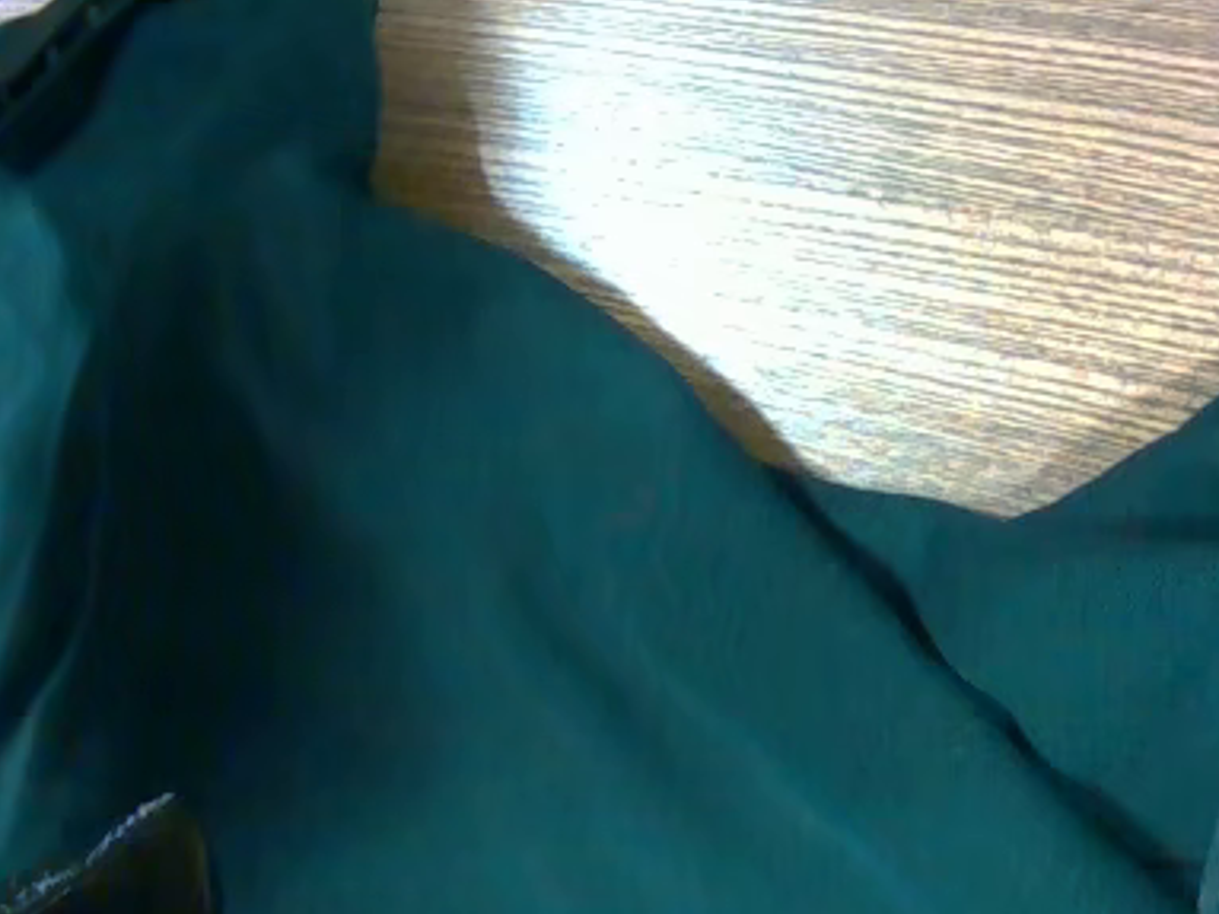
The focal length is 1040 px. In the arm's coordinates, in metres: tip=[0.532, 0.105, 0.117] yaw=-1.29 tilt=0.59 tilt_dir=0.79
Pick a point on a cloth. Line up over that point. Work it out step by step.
Cloth: pixel (676, 746)
Where the gripper would land: (922, 691)
Offset right in the picture ≈ -0.055 m
Offset up in the picture ≈ -0.015 m
Picture right, in the arm's axes = (cos(yaw), sin(yaw)) = (cos(-1.29), sin(-1.29)) = (0.277, -0.961)
Picture up, in the arm's axes = (-sin(yaw), cos(yaw)) = (0.961, 0.277)
Move = offset right · picture right + offset up · picture up = -0.055 · (0.277, -0.961) + (-0.015) · (0.961, 0.277) = (-0.030, 0.049) m
Target = tip + move = (0.532, 0.105) + (-0.030, 0.049) = (0.502, 0.154) m
Distance to move = √((-0.030)² + 0.049²) = 0.057 m
Lined up already (within 0.02 m)? 0.057 ≥ 0.02, so no
